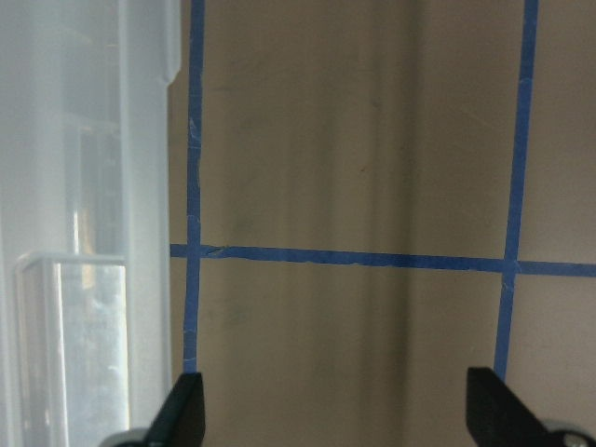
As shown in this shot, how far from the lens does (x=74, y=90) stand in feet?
1.001

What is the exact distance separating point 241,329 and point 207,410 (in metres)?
0.071

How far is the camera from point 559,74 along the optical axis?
0.311 metres

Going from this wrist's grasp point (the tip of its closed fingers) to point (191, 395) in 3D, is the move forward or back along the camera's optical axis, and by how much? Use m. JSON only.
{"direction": "back", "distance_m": 0.030}

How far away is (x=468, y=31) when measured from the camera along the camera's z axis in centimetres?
30.8

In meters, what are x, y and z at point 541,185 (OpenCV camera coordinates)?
(0.178, -0.028, 0.318)

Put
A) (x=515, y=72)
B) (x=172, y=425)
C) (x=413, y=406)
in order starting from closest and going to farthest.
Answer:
(x=172, y=425) → (x=515, y=72) → (x=413, y=406)

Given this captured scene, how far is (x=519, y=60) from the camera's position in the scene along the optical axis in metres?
0.310

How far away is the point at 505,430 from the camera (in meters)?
0.118

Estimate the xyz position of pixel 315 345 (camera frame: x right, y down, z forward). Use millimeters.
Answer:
(12, 94, 332)

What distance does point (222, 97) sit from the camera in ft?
1.032

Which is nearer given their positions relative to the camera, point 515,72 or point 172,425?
point 172,425

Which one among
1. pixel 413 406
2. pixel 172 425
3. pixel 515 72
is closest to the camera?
pixel 172 425

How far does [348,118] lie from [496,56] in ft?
0.375

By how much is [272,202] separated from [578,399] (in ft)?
0.927

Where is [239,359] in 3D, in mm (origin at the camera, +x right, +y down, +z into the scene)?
(-46, 105, 334)

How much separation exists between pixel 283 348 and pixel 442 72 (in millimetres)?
236

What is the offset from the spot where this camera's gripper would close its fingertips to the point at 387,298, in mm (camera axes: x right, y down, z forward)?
(55, -1, 168)

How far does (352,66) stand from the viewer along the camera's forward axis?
12.27 inches

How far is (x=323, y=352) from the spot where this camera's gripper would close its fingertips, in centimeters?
17.7

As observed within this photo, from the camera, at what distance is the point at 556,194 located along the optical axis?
31.9cm

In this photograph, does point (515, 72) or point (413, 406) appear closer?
point (515, 72)

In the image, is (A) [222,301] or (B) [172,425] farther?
(A) [222,301]

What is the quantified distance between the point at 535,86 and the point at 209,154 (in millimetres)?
241

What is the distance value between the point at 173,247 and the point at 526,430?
26.7cm

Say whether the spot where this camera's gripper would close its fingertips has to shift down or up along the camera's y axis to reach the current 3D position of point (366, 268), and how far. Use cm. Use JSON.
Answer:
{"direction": "up", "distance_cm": 2.4}

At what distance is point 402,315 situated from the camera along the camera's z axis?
329mm
